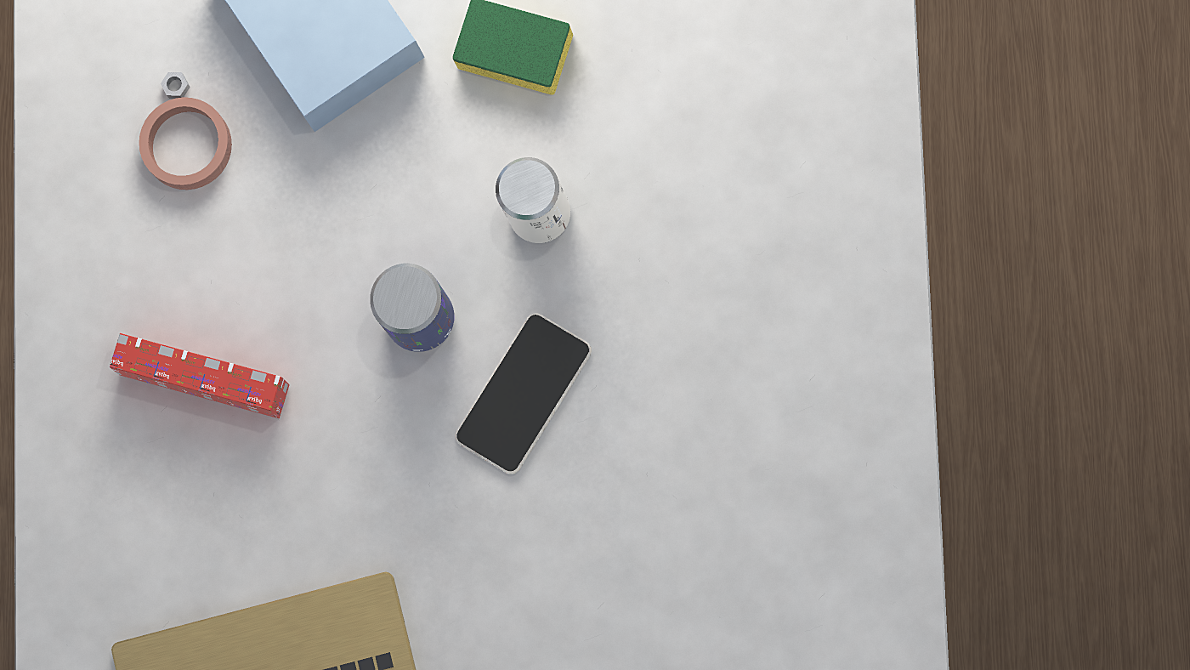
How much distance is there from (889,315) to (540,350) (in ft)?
1.20

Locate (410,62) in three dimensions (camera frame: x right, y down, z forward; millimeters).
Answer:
(-197, -290, 3924)

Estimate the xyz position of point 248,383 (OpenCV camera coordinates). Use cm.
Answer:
(-36.1, 5.1, 383.9)

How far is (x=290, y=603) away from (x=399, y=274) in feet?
1.19

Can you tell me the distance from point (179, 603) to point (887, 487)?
74.9cm

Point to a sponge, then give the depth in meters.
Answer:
(512,46), 3.891 meters

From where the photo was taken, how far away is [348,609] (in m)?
3.82

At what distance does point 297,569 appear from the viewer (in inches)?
151.53

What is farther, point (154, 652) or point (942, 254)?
point (942, 254)

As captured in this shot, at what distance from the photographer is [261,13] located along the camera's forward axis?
3.90m

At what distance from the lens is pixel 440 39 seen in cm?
394.1

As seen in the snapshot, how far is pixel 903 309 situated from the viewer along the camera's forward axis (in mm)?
3839

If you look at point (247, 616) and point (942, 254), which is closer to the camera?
point (247, 616)

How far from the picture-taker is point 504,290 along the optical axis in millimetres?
3883

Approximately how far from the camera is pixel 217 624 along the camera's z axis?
3834 millimetres

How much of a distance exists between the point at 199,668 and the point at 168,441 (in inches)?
9.64

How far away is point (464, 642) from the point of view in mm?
3818
